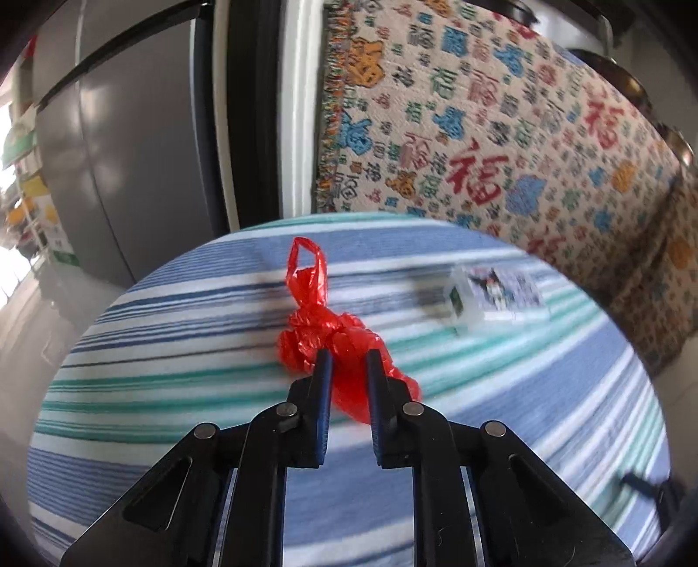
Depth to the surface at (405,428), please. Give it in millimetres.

74

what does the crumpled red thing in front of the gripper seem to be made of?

thin plastic

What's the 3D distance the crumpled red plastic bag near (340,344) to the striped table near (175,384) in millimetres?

109

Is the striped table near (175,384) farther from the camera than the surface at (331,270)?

no

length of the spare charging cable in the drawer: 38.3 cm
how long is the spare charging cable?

38.3 cm

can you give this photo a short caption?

robot gripper reaching across a kitchen table

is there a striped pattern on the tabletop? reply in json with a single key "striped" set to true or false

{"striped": true}

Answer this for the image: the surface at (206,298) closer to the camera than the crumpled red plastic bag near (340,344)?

no

